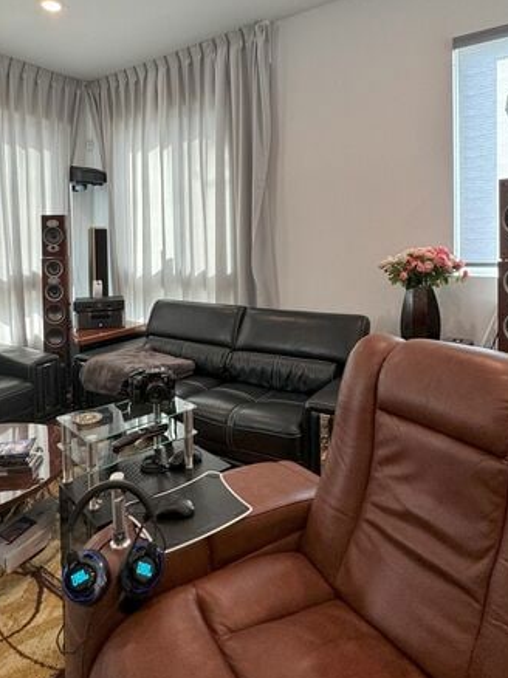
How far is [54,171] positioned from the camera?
397 centimetres

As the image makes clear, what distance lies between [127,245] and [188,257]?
2.60 ft

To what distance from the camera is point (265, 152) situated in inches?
127

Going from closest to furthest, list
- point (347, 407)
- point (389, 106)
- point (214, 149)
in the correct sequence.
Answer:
1. point (347, 407)
2. point (389, 106)
3. point (214, 149)

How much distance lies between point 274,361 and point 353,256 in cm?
90

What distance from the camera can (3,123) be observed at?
3.50m

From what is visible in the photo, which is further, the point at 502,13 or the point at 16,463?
the point at 502,13

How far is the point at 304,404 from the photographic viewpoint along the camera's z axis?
2634mm

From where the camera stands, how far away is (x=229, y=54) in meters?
3.23

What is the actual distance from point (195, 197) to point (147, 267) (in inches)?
33.2

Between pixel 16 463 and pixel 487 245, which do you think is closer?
pixel 16 463

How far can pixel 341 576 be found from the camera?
1.33 m

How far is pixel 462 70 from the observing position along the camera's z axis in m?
2.58

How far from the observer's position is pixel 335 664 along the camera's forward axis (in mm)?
1107

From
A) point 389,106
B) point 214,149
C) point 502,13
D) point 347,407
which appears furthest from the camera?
point 214,149

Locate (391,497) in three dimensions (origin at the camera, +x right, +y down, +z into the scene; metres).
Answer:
(0.34, 0.37, 1.27)

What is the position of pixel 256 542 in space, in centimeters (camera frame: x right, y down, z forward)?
(0, 54, 141)

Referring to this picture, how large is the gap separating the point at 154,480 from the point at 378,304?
1949 mm

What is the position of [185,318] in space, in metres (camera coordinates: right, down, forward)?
(-0.53, -0.19, 3.52)

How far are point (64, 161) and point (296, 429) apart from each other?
330 cm

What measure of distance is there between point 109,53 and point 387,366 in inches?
143

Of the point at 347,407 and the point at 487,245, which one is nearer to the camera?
the point at 347,407

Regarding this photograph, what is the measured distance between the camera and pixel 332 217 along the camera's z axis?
318 cm
